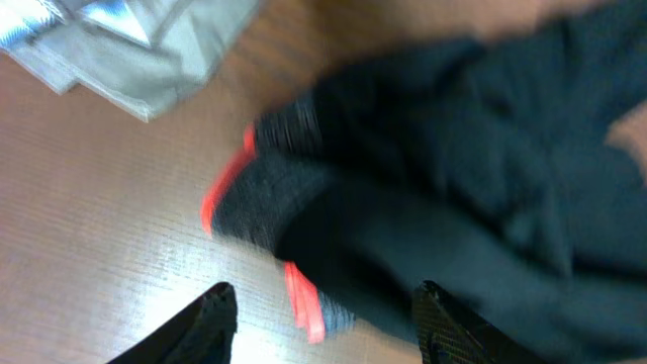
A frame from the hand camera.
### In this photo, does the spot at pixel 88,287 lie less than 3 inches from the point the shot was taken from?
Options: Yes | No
No

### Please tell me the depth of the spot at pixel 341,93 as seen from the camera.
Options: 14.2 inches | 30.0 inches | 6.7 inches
6.7 inches

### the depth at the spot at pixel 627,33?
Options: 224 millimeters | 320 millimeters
224 millimeters

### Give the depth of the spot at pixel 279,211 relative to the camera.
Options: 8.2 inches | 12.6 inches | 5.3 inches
5.3 inches

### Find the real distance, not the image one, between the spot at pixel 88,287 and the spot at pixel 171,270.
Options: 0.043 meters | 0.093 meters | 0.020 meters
0.043 meters

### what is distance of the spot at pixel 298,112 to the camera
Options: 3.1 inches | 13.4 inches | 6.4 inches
6.4 inches

